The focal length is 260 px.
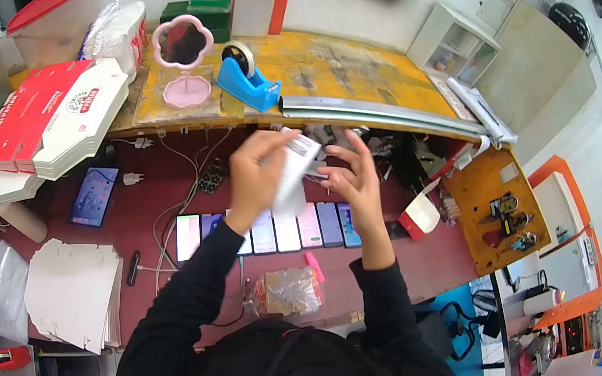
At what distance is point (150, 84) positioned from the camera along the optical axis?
0.49m

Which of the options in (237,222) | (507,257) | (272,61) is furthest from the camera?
(507,257)

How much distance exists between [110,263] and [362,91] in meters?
0.82

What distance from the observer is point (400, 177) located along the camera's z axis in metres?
1.03

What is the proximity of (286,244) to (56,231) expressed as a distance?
2.758 feet

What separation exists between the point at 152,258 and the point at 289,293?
17.55 inches

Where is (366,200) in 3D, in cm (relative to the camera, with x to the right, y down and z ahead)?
(9.5, 1.6, 36.8)

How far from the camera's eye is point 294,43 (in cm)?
68.8

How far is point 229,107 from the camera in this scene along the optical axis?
488mm

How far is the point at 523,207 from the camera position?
2.452 feet

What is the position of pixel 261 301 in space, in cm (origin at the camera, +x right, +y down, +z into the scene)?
(-10.3, 30.6, 65.0)

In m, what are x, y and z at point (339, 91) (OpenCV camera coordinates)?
(0.096, -0.234, 0.598)

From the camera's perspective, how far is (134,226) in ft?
2.31

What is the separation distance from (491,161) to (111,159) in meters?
1.54

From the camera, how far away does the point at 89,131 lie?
1.036 feet

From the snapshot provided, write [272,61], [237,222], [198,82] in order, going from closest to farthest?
[237,222], [198,82], [272,61]

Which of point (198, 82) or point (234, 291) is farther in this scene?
point (234, 291)

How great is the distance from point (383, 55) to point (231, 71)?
591 mm

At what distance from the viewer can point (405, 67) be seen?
806mm

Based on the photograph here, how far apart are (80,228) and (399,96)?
110.4 centimetres

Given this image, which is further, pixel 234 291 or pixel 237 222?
pixel 234 291

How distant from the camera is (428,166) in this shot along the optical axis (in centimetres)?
107.4
